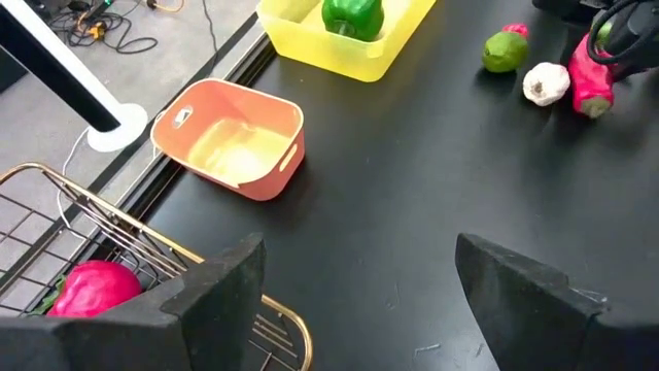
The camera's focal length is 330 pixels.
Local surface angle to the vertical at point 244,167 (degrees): 89
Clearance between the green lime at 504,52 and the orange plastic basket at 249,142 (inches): 9.0
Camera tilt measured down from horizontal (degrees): 59
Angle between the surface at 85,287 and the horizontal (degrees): 19
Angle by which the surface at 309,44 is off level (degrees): 84
